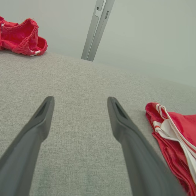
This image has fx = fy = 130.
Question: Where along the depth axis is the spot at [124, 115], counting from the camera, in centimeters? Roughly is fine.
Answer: ~9 cm

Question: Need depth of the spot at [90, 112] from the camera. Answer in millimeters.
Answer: ~236 mm

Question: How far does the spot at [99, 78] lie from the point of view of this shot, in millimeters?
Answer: ~343 mm

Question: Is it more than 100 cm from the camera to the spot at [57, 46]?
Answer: nope

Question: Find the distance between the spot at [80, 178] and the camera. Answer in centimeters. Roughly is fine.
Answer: ~16 cm

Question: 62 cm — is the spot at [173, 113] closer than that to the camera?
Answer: yep

